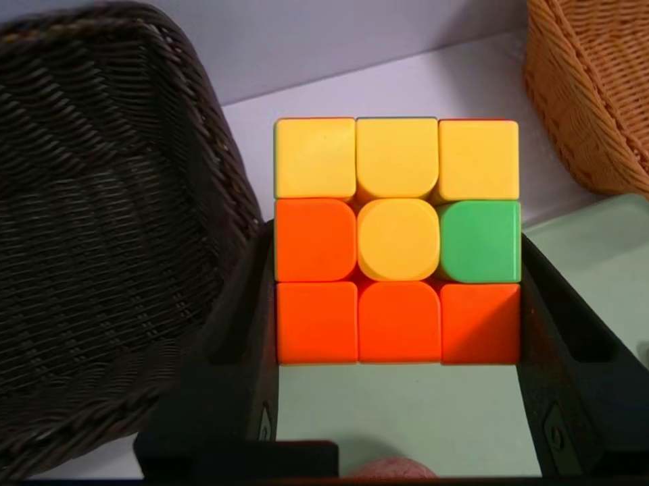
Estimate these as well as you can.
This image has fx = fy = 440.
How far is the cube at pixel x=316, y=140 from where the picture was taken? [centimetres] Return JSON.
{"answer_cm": 10.6}
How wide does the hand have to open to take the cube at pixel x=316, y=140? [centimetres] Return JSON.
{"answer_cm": 1.9}
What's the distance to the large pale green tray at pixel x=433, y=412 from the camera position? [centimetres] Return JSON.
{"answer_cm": 27.9}
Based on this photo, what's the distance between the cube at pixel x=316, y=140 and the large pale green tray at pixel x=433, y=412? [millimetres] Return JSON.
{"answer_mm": 226}
